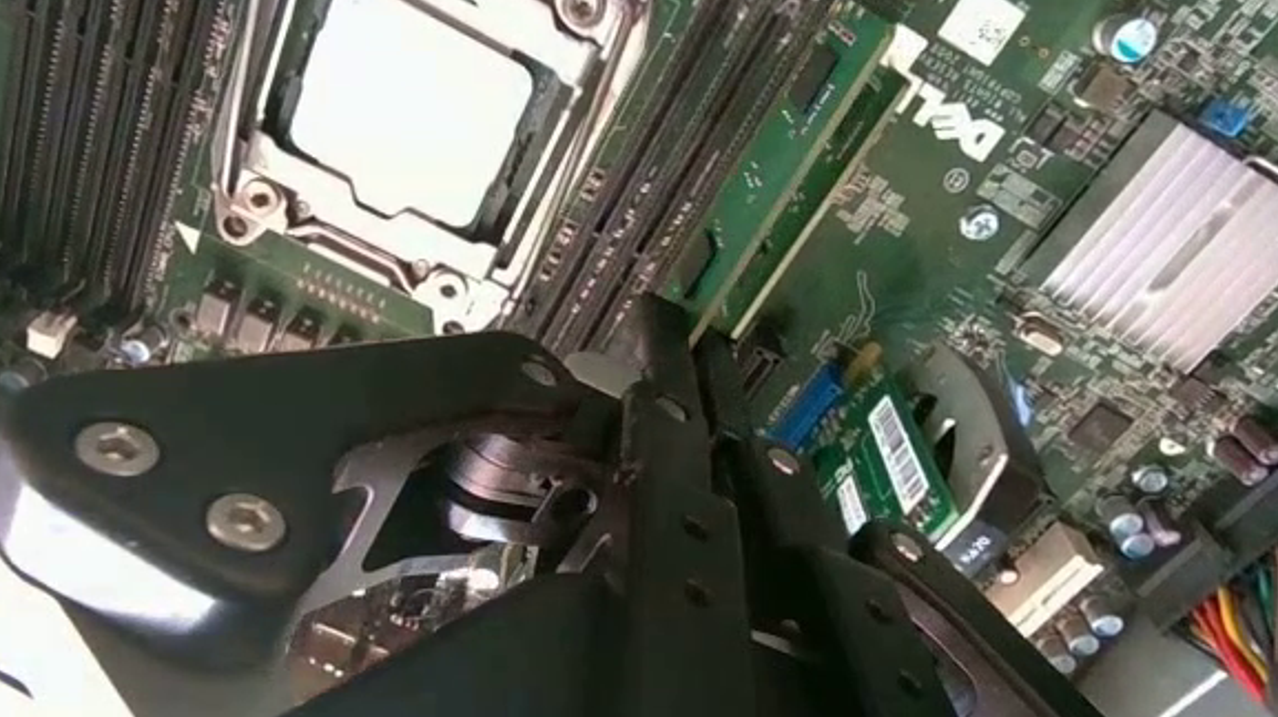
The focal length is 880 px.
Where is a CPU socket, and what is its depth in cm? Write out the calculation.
Position in the image: (439, 60)
Edge pixels: (237, 54), (596, 143)
Span in pixels = √((596 − 237)² + (143 − 54)²) = 370 px
Real span ≈ 7.7 cm
Distance = focal length × real span ÷ span in pixels = 880 × 7.7 ÷ 370 = 18.3 cm
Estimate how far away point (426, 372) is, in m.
0.108
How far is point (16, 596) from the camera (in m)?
0.073
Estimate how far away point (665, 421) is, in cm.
12.7
